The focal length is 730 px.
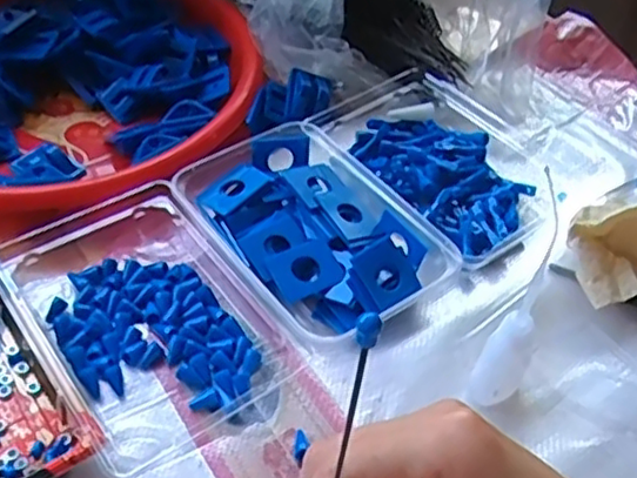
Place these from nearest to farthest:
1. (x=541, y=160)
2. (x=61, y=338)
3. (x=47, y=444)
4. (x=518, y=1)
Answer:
(x=47, y=444), (x=61, y=338), (x=541, y=160), (x=518, y=1)

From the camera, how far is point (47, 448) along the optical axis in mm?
377

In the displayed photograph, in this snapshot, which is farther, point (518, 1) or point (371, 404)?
point (518, 1)

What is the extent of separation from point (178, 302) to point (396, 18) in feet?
1.108

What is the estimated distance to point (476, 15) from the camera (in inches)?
23.97

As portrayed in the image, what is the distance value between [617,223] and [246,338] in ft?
0.779

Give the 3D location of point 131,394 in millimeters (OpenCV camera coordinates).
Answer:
(-103, 86, 405)

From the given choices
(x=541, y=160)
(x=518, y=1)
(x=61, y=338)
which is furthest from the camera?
(x=518, y=1)

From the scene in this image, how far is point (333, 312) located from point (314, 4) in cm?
26.3

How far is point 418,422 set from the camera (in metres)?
0.255

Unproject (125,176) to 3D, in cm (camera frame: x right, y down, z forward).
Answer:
(-12.8, -4.1, 48.6)

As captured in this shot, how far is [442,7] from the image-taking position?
62.6cm

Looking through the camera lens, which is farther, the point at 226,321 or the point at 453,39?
the point at 453,39

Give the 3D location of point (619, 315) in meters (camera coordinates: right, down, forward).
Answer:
(0.183, 0.046, 0.443)

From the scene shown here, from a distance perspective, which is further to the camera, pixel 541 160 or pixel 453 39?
pixel 453 39

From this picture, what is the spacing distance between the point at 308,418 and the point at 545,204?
0.779ft

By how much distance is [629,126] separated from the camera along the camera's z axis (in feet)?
1.936

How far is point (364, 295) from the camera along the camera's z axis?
1.400 ft

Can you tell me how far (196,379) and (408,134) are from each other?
0.839 ft

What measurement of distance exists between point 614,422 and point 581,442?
0.072ft

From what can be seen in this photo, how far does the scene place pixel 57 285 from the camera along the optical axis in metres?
0.453

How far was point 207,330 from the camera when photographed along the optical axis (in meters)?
0.426

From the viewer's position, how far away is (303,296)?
17.28 inches
